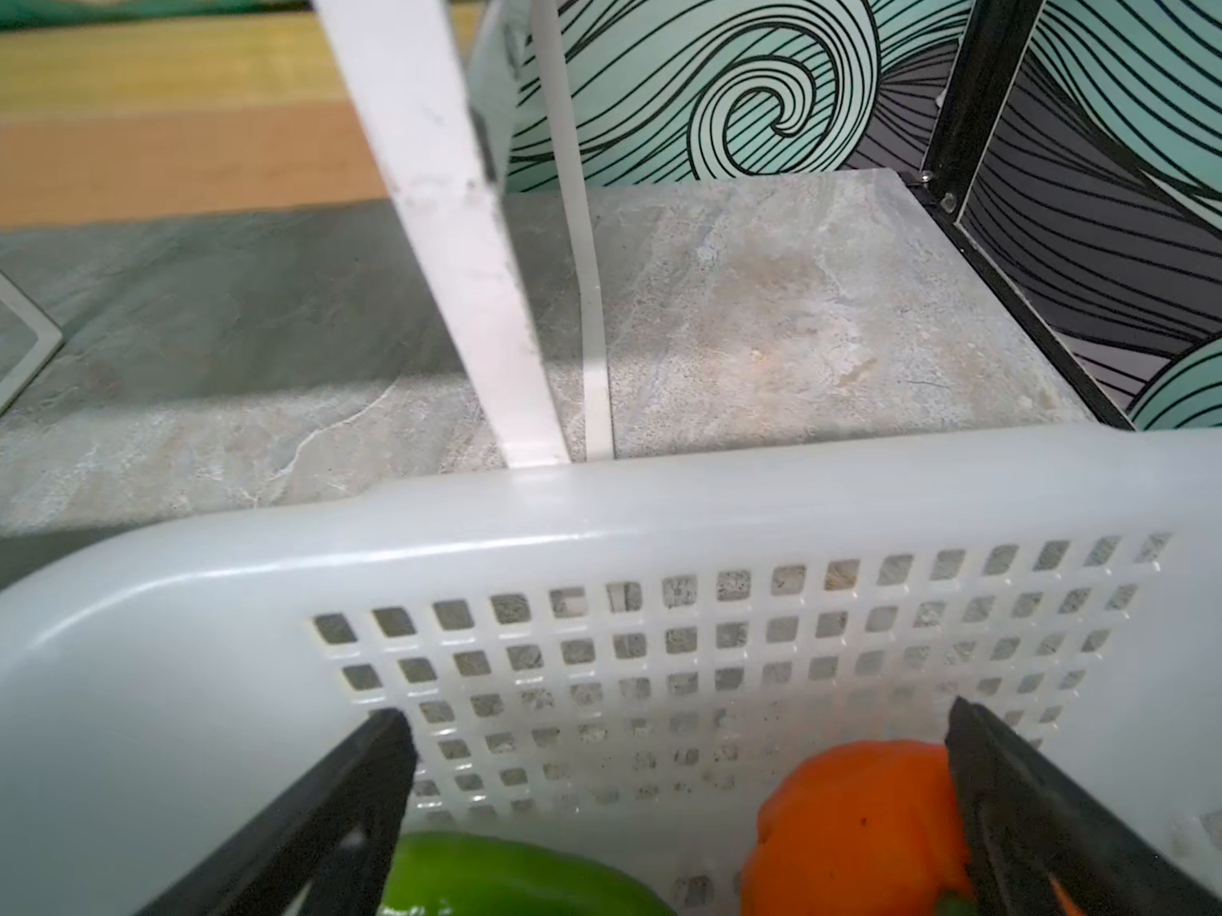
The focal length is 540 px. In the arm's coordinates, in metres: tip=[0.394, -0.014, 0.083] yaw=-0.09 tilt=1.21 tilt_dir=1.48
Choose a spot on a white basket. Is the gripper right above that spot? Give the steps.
White basket: pixel (633, 521)
Spot straight below the gripper: (666, 801)
Error right in the picture ≈ -0.005 m
Error up in the picture ≈ 0.025 m
Picture right, in the arm's axes = (cos(yaw), sin(yaw)) = (cos(-0.09), sin(-0.09)) = (0.996, -0.090)
Picture up, in the arm's axes = (-sin(yaw), cos(yaw)) = (0.090, 0.996)
Move = error right × picture right + error up × picture up = -0.005 × (0.996, -0.090) + 0.025 × (0.090, 0.996) = (-0.003, 0.025) m
Goal = tip + move = (0.394, -0.014) + (-0.003, 0.025) = (0.391, 0.011) m
Length of the move = √((-0.003)² + 0.025²) = 0.025 m
Lined up (within 0.02 m)? 0.025 ≥ 0.02, so no
